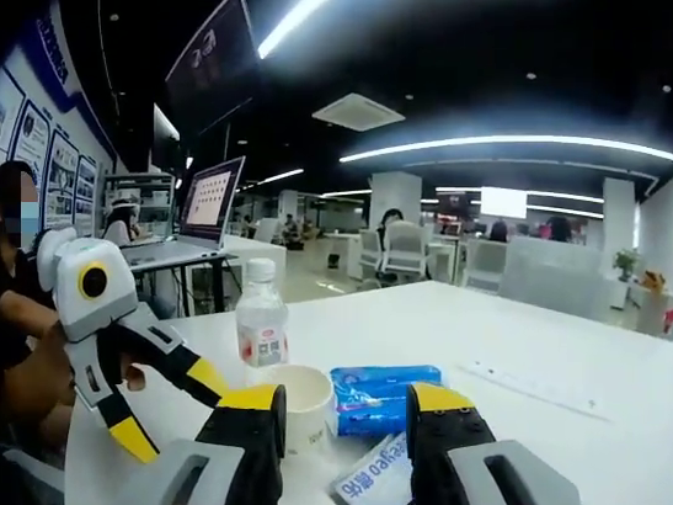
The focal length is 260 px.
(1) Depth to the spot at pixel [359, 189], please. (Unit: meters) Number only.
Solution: 5.19
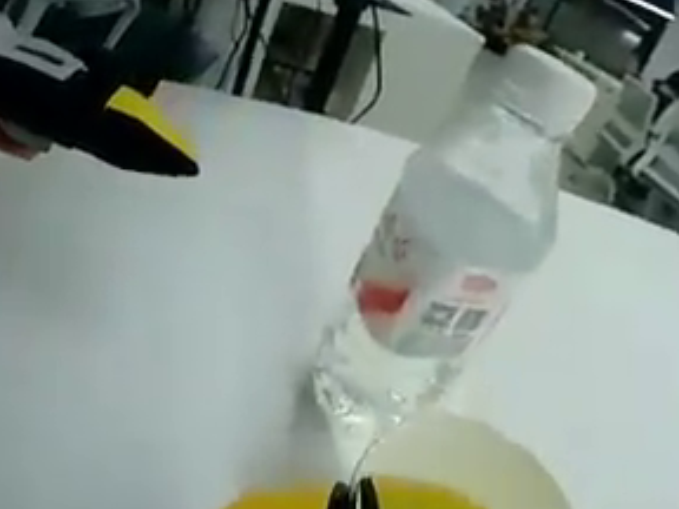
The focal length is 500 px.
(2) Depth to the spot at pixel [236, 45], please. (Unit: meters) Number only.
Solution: 1.60
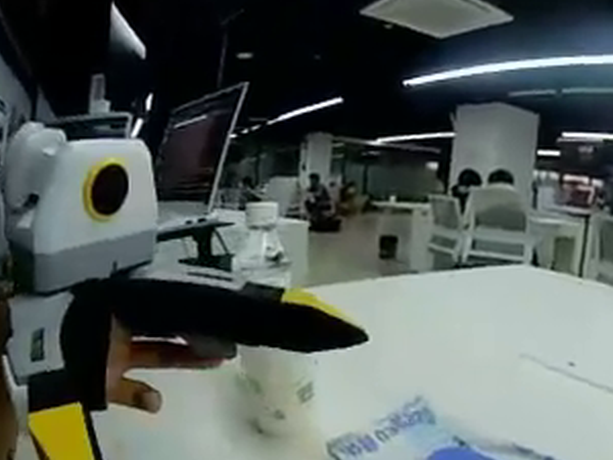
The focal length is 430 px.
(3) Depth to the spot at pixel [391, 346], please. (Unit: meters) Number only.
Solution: 0.51
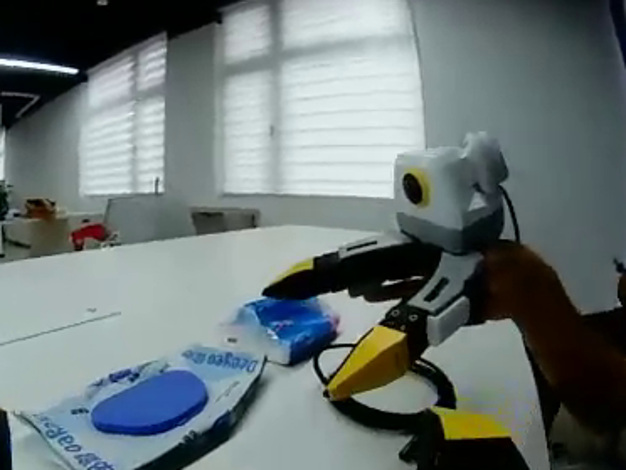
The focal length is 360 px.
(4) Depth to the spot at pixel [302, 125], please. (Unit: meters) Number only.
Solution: 2.49
